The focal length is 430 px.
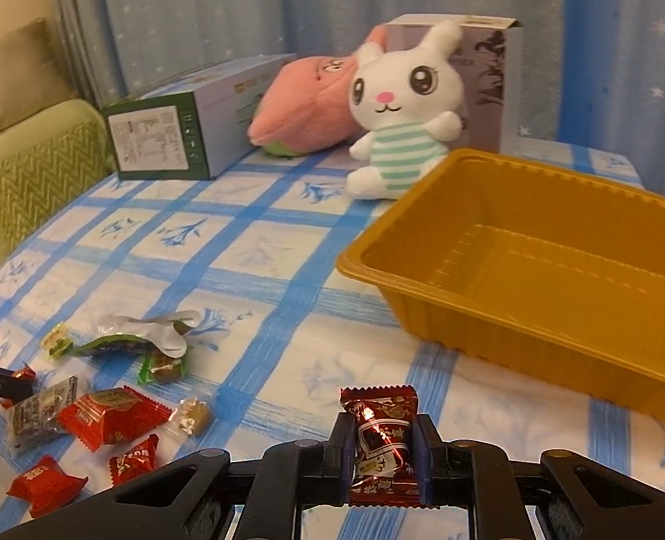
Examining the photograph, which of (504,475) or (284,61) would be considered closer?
(504,475)

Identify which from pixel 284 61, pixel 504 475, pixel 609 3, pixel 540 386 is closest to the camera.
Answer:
pixel 504 475

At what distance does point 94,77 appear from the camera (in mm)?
1265

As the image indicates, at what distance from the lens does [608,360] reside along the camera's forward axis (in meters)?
0.177

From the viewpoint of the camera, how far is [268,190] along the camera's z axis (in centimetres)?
51.2

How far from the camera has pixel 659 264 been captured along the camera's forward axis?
0.299 m

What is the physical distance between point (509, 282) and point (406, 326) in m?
0.102

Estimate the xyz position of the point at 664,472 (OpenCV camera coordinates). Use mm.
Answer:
(192, 114, 177)

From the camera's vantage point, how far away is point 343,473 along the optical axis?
0.086 m

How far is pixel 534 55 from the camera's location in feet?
1.737

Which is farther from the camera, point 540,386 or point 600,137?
point 600,137

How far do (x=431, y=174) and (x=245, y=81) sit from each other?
37.5 centimetres

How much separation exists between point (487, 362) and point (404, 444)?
0.166 metres

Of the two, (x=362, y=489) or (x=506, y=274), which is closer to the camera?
(x=362, y=489)

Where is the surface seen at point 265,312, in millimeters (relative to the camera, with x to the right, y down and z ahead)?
(-53, 32, 338)

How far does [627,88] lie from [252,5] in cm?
71.2

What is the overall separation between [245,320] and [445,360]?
0.509 ft

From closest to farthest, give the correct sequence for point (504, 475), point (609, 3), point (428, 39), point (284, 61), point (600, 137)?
point (504, 475) < point (428, 39) < point (609, 3) < point (600, 137) < point (284, 61)

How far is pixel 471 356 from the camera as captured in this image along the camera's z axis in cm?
27.4

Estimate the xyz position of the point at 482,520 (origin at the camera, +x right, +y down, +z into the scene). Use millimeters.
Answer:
(24, 40, 59)

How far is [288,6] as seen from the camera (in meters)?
0.776

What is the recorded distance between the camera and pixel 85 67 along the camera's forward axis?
125.2 centimetres

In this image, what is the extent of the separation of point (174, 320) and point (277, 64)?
501 millimetres
